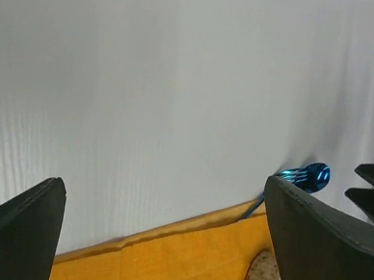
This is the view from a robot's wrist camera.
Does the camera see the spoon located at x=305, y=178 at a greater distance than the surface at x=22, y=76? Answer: Yes.
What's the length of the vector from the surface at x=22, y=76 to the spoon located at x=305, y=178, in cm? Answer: 37.1 cm.
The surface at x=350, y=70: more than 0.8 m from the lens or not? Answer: No.
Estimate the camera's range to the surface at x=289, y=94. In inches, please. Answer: 17.2 in.
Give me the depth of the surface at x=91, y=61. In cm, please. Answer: 23.8 cm.
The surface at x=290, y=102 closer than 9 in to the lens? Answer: No.
